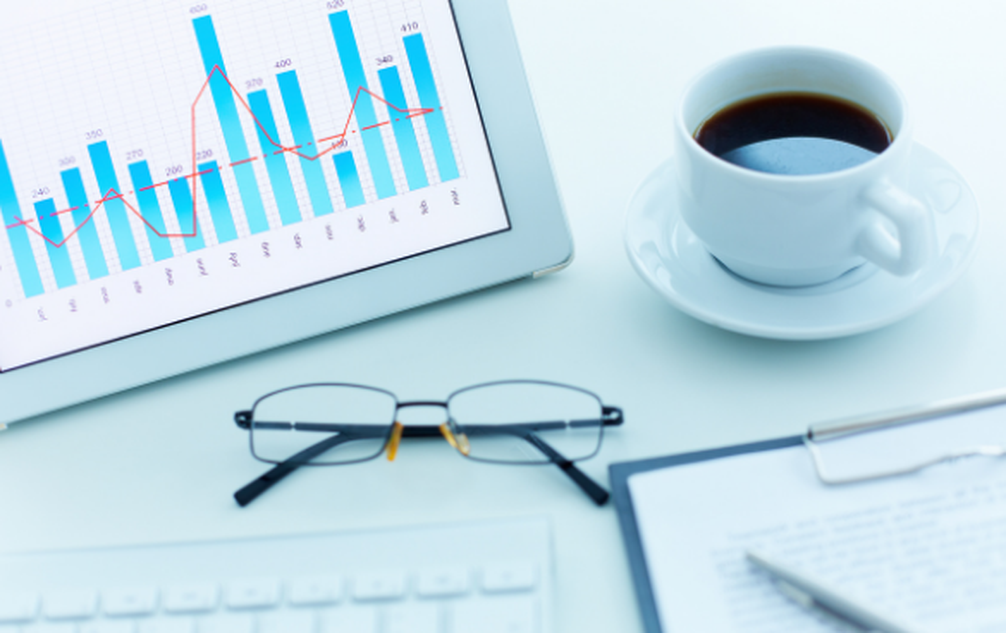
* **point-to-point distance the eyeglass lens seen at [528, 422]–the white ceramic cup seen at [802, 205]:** 12.9 cm.
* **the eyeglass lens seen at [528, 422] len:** 5.8 cm.
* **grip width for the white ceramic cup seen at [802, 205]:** 8.9 cm.
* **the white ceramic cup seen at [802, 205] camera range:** 43.7 cm.
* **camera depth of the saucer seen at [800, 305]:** 47.4 cm.
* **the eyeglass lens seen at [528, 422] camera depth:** 47.2 cm.
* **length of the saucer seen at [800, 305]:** 12.9 cm.
